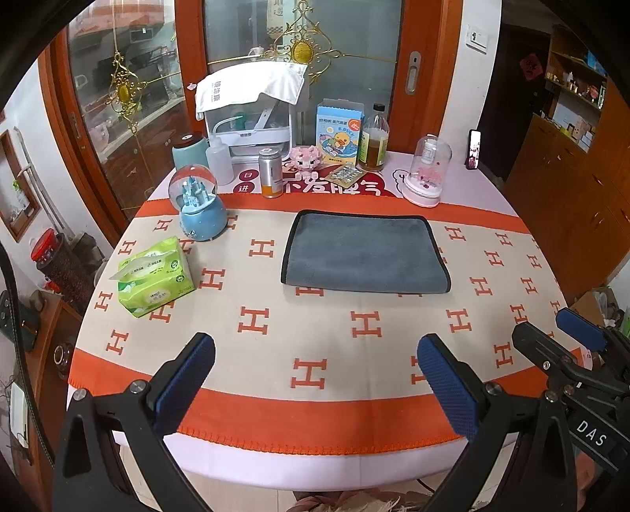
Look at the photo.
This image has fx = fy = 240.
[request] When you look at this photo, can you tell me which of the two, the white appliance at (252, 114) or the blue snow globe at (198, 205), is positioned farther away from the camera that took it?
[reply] The white appliance.
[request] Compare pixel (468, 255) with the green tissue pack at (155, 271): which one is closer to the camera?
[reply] The green tissue pack at (155, 271).
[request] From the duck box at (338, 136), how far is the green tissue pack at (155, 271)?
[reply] 55.9 centimeters.
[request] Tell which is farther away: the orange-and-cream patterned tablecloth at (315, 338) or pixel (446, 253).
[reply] Pixel (446, 253).
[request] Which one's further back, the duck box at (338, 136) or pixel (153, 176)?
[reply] Pixel (153, 176).
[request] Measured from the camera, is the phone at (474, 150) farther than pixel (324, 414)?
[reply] Yes.
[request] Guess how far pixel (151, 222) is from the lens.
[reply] 50.8 centimeters.
